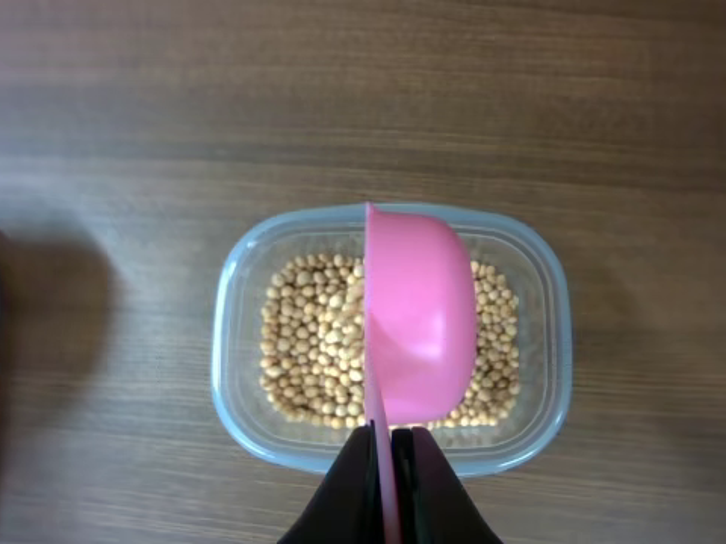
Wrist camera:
- For the spot at pixel (3, 318) and the spot at pixel (518, 451), which is farther from the camera?
A) the spot at pixel (518, 451)
B) the spot at pixel (3, 318)
- B)
- Taking 5 inches as the threshold, is the spot at pixel (483, 201) beyond it from the camera?
A) No
B) Yes
- B)
- Pick the farther one: the spot at pixel (345, 304) or the spot at pixel (164, 290).
A) the spot at pixel (345, 304)
B) the spot at pixel (164, 290)
- B)
- Checking: how far is the spot at pixel (666, 185) from my camera right now?
A) 5.4 inches
B) 24.0 inches
C) 11.3 inches
D) 50.8 inches
- C)
- what's the real distance the spot at pixel (164, 290) to the spot at pixel (292, 253)
A) 4.1 inches
B) 1.9 inches
C) 0.9 inches
- A)
